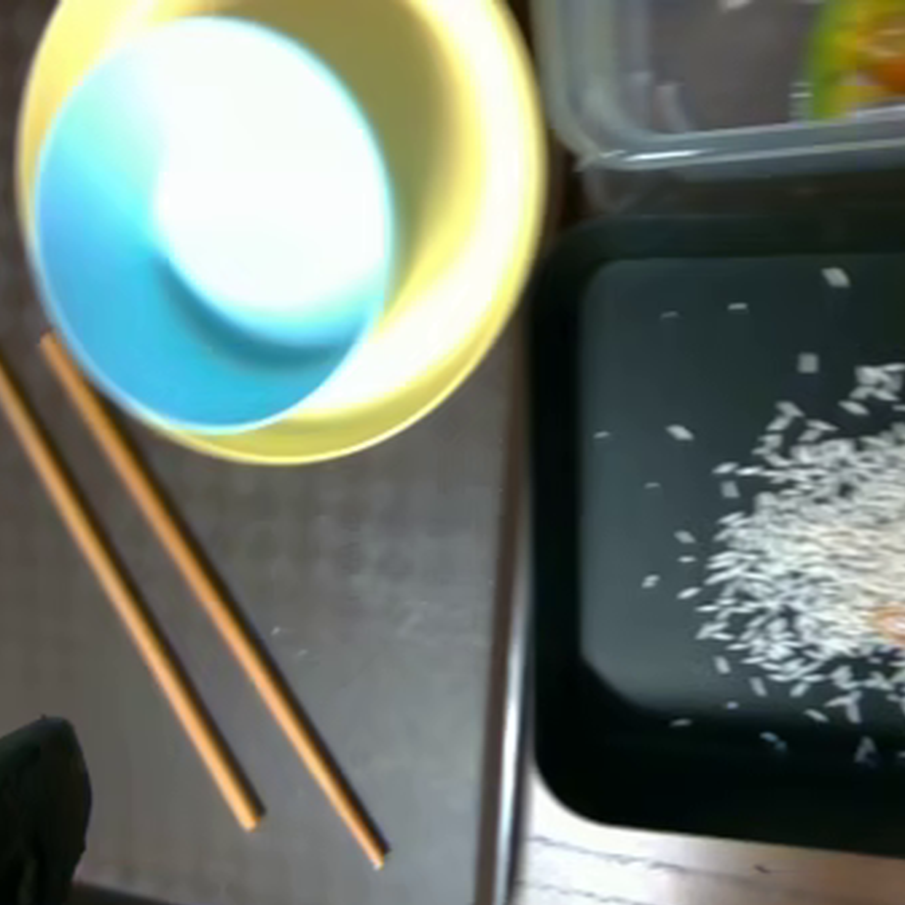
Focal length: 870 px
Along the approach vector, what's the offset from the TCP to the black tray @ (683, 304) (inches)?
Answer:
8.0
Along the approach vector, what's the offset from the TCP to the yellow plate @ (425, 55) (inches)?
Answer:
9.4
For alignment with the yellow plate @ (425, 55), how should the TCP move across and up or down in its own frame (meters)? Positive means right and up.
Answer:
-0.027, 0.079
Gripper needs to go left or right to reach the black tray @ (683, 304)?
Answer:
right
